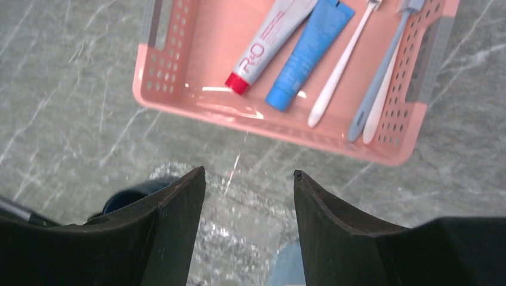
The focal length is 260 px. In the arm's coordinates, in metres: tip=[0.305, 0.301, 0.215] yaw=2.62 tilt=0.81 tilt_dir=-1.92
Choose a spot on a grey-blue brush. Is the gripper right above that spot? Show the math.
Grey-blue brush: at (382, 65)
Spot straight below the gripper: (281, 144)
Offset right in the picture: about 0.119 m
Offset up in the picture: about 0.096 m
Picture right, in the arm's axes = (cos(yaw), sin(yaw)) = (cos(2.62), sin(2.62)) = (-0.867, 0.498)
Picture up, in the arm's axes = (-sin(yaw), cos(yaw)) = (-0.498, -0.867)
Move = offset right * picture right + offset up * picture up = 0.119 * (-0.867, 0.498) + 0.096 * (-0.498, -0.867) = (-0.151, -0.024) m
Target = tip + move = (0.305, 0.301) + (-0.151, -0.024) = (0.154, 0.277) m
Length of the move = sqrt((-0.151)^2 + (-0.024)^2) = 0.153 m
Lined up (within 0.02 m)? 0.153 >= 0.02, so no
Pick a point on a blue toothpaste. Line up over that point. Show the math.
Blue toothpaste: at (310, 50)
Spot straight below the gripper: (281, 144)
Offset right in the picture: about 0.036 m
Offset up in the picture: about 0.115 m
Picture right, in the arm's axes = (cos(yaw), sin(yaw)) = (cos(2.62), sin(2.62)) = (-0.867, 0.498)
Picture up, in the arm's axes = (-sin(yaw), cos(yaw)) = (-0.498, -0.867)
Move = offset right * picture right + offset up * picture up = 0.036 * (-0.867, 0.498) + 0.115 * (-0.498, -0.867) = (-0.088, -0.082) m
Target = tip + move = (0.305, 0.301) + (-0.088, -0.082) = (0.217, 0.219) m
Length of the move = sqrt((-0.088)^2 + (-0.082)^2) = 0.120 m
Lined up before moving (within 0.02 m)? 0.120 >= 0.02, so no
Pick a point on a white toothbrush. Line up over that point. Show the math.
White toothbrush: at (343, 65)
Spot straight below the gripper: (281, 144)
Offset right in the picture: about 0.077 m
Offset up in the picture: about 0.099 m
Picture right, in the arm's axes = (cos(yaw), sin(yaw)) = (cos(2.62), sin(2.62)) = (-0.867, 0.498)
Picture up, in the arm's axes = (-sin(yaw), cos(yaw)) = (-0.498, -0.867)
Move = offset right * picture right + offset up * picture up = 0.077 * (-0.867, 0.498) + 0.099 * (-0.498, -0.867) = (-0.116, -0.047) m
Target = tip + move = (0.305, 0.301) + (-0.116, -0.047) = (0.189, 0.254) m
Length of the move = sqrt((-0.116)^2 + (-0.047)^2) = 0.125 m
Lined up before moving (within 0.02 m)? 0.125 >= 0.02, so no
